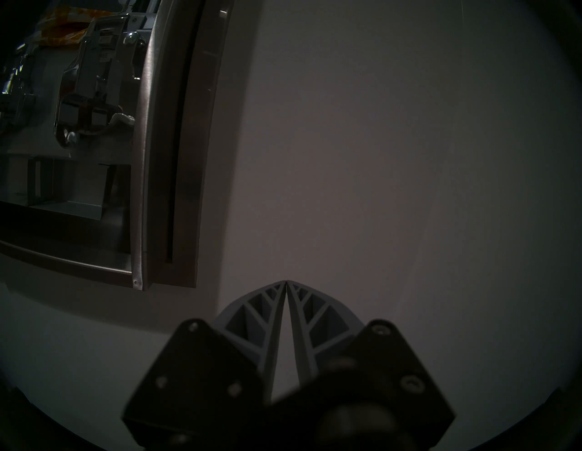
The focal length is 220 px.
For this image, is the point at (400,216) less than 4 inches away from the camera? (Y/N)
N

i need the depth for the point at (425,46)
It's about 7.8 inches away.

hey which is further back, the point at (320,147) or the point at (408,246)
The farther one is the point at (408,246).

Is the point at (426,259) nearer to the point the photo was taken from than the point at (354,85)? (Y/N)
N

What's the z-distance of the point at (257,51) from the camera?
I'd estimate 7.3 inches.

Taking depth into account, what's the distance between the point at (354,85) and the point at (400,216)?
Close to 5.6 inches.

